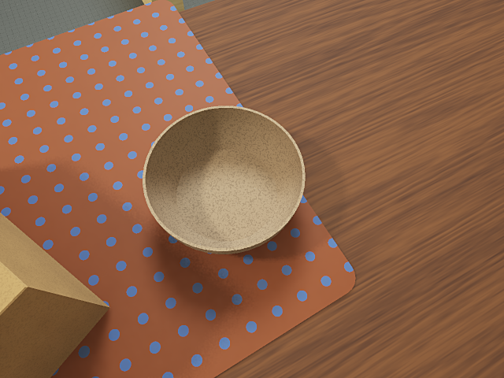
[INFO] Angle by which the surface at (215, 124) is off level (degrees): 73 degrees
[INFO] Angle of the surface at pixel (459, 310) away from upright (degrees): 90 degrees
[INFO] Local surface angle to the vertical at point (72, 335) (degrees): 0 degrees
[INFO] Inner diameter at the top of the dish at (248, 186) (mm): 138 millimetres
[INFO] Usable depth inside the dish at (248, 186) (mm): 47 millimetres
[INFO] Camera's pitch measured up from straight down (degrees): 24 degrees
